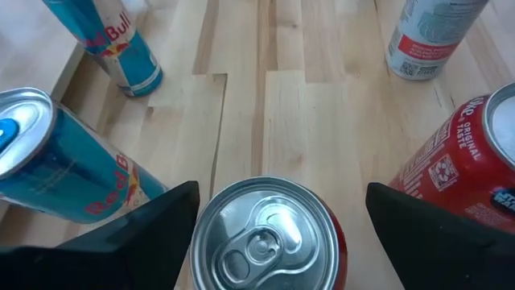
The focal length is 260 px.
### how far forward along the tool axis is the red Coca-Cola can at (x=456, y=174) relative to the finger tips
0.01 m in the pointing direction.

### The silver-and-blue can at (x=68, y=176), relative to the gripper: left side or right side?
Confirmed: left.

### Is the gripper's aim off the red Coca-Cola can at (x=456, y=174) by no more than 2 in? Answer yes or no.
No

